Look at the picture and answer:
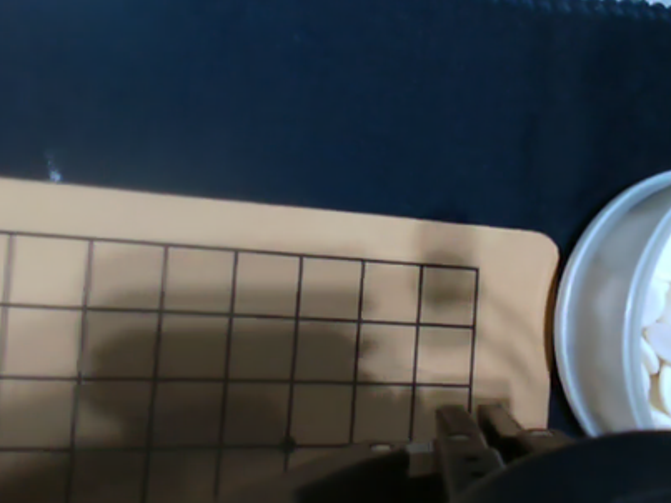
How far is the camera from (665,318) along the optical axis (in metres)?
0.271

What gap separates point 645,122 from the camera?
0.315m

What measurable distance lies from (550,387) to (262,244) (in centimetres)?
13.0

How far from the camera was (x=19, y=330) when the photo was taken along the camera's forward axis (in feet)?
0.788

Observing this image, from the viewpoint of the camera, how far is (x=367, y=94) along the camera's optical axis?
279mm

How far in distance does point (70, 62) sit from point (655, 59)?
233 mm

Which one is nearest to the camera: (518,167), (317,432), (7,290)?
(7,290)

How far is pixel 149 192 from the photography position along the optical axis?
254 mm

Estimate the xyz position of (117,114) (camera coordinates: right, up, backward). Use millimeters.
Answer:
(-72, 46, -251)

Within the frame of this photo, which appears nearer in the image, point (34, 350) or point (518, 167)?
point (34, 350)

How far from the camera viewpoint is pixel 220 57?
26.2 cm

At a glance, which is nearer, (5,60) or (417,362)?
(5,60)

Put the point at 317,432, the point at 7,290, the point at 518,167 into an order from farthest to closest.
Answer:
the point at 518,167 → the point at 317,432 → the point at 7,290

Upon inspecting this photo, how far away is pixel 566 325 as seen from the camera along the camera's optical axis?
284 mm

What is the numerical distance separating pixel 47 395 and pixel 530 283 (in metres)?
0.181

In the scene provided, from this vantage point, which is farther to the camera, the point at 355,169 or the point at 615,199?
the point at 615,199

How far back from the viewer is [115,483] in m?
0.249

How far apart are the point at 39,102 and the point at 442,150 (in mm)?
143

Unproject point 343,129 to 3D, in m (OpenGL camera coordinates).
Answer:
(0.003, 0.045, -0.276)

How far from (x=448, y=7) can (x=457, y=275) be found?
103 millimetres

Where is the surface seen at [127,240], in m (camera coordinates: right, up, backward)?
(-0.069, 0.004, -0.251)

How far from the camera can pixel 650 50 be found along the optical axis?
0.316 meters

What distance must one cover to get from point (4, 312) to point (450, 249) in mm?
157
